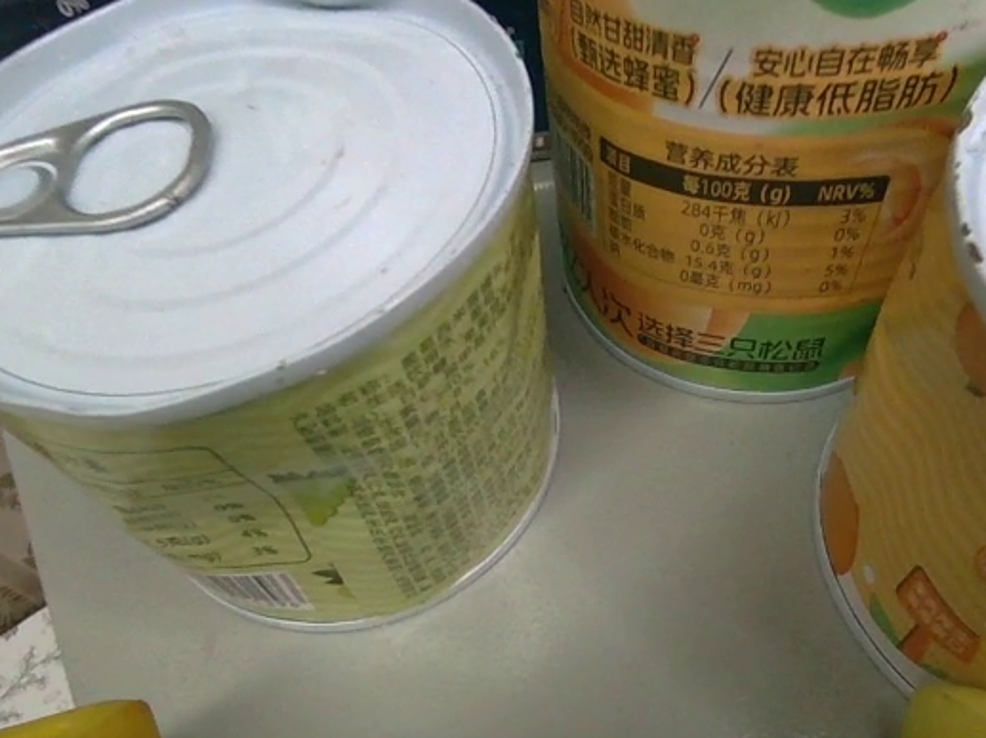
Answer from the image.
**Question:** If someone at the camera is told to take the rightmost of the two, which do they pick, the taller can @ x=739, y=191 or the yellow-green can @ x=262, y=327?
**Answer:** The taller can.

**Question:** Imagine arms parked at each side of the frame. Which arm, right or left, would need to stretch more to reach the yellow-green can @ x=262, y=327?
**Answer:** Right.

